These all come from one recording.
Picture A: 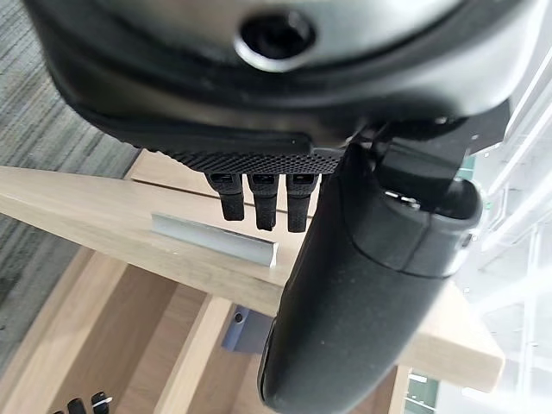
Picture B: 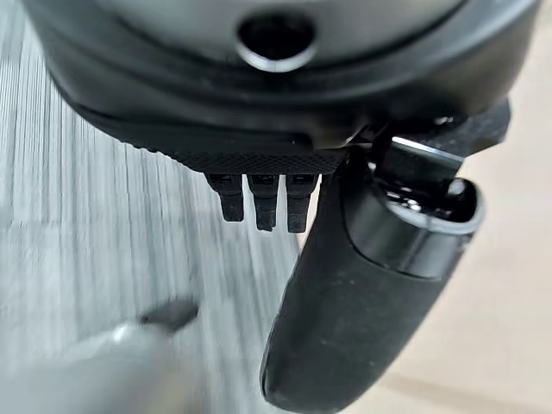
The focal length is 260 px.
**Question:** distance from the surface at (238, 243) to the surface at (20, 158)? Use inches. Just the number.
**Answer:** 17

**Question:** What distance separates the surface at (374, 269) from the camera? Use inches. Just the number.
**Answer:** 2

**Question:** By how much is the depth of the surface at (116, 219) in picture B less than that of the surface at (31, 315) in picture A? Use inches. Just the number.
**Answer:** 3

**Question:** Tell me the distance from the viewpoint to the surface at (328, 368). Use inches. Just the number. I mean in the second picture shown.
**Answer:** 3

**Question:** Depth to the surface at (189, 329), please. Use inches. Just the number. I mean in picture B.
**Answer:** 22

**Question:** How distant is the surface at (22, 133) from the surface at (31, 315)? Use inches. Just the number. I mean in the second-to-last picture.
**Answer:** 16

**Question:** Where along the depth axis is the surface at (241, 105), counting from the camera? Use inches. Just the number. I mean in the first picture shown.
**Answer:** 2

